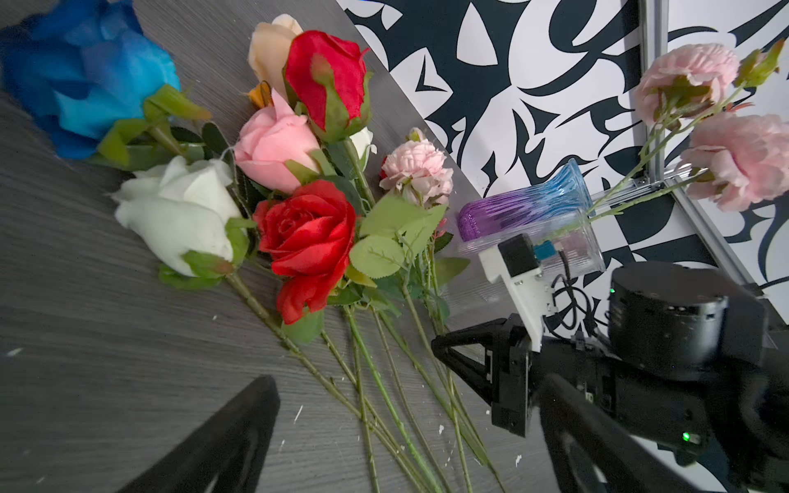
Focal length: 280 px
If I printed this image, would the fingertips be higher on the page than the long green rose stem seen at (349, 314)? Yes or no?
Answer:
no
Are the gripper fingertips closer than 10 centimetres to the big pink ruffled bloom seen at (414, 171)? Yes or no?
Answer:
no
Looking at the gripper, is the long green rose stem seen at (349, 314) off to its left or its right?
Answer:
left
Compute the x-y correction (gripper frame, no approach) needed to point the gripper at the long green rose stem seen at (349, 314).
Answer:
left by 0.047 metres, then down by 0.081 metres
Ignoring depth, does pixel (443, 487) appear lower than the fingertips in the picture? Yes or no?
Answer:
yes
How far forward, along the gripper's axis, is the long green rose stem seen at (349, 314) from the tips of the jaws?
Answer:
0.130 metres
